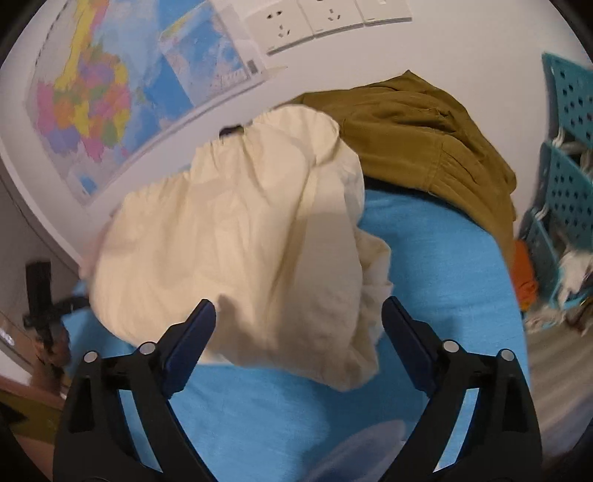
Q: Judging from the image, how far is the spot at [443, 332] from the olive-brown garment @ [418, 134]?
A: approx. 7.0 inches
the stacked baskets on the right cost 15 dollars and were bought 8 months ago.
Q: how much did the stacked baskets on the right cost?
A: they cost 15 dollars.
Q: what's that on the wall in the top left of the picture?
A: it's a colorful map.
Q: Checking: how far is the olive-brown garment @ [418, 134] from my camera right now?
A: approx. 7.2 inches
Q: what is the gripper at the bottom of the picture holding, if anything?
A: it doesn't look like it's holding anything.
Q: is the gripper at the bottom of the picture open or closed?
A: it's open
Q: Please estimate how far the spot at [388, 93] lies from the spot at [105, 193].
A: approx. 33.7 inches
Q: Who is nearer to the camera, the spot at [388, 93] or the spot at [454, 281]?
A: the spot at [454, 281]
